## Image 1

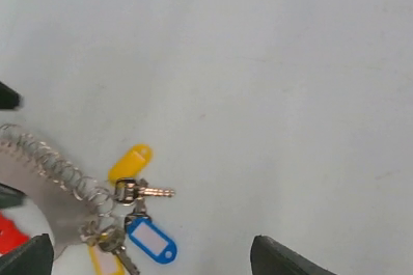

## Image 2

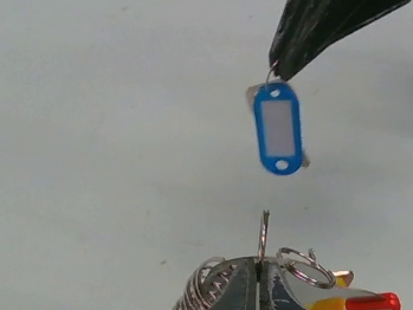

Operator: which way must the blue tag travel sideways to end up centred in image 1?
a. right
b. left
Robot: a
